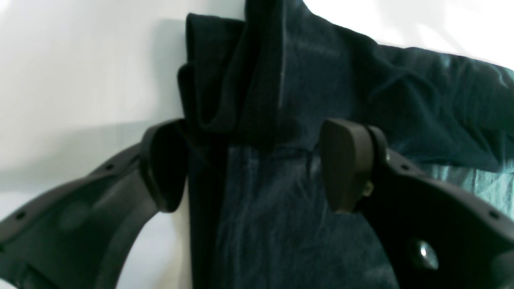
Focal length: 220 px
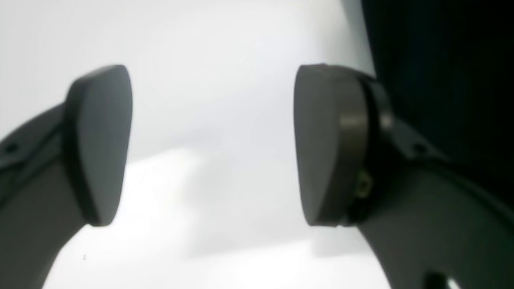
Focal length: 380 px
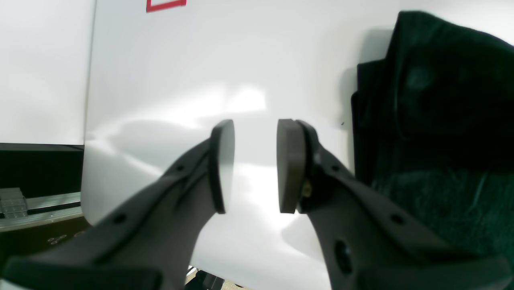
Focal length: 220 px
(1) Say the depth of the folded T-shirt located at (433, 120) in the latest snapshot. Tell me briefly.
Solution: I'd say 0.168 m.
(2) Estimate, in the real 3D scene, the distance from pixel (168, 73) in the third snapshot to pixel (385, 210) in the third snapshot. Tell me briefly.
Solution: Around 0.350 m.
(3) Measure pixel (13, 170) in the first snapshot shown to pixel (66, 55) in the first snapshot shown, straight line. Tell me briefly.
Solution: I'd say 0.055 m.
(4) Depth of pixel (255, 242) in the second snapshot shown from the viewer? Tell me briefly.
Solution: 0.197 m or so.
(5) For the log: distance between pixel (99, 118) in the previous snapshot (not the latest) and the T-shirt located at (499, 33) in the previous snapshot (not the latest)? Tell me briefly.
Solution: 0.175 m
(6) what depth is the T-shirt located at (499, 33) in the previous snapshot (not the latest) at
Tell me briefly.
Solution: Somewhere near 0.173 m.
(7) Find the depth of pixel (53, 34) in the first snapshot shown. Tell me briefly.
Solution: The depth is 0.094 m.
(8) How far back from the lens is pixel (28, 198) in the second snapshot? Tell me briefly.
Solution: Roughly 0.072 m from the viewpoint.
